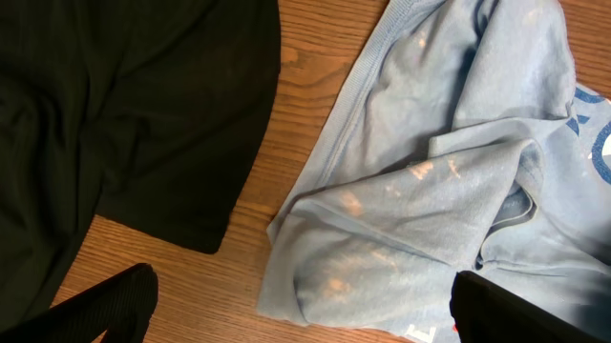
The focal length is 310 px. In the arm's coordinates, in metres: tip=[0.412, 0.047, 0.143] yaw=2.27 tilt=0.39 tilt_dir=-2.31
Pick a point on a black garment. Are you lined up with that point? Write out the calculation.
Black garment: at (138, 77)
Spot straight below the gripper: (315, 206)
Error right in the picture ≈ -0.134 m
Error up in the picture ≈ 0.093 m
Picture right, in the arm's axes = (cos(yaw), sin(yaw)) = (cos(2.27), sin(2.27)) = (-0.644, 0.765)
Picture up, in the arm's axes = (-sin(yaw), cos(yaw)) = (-0.765, -0.644)
Move = error right * picture right + error up * picture up = -0.134 * (-0.644, 0.765) + 0.093 * (-0.765, -0.644) = (0.015, -0.162) m
New position = tip + move = (0.412, 0.047) + (0.015, -0.162) = (0.427, -0.115) m
Distance to move = sqrt(0.015^2 + (-0.162)^2) = 0.163 m
Lined up (within 0.02 m)? 0.163 >= 0.02, so no
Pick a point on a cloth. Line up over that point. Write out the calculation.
Cloth: at (452, 184)
Spot straight below the gripper: (315, 206)
Error right in the picture ≈ 0.086 m
Error up in the picture ≈ 0.020 m
Picture right, in the arm's axes = (cos(yaw), sin(yaw)) = (cos(2.27), sin(2.27)) = (-0.644, 0.765)
Picture up, in the arm's axes = (-sin(yaw), cos(yaw)) = (-0.765, -0.644)
Move = error right * picture right + error up * picture up = 0.086 * (-0.644, 0.765) + 0.020 * (-0.765, -0.644) = (-0.071, 0.053) m
New position = tip + move = (0.412, 0.047) + (-0.071, 0.053) = (0.341, 0.100) m
Distance to move = sqrt((-0.071)^2 + 0.053^2) = 0.089 m
Lined up before moving (within 0.02 m)? 0.089 >= 0.02, so no
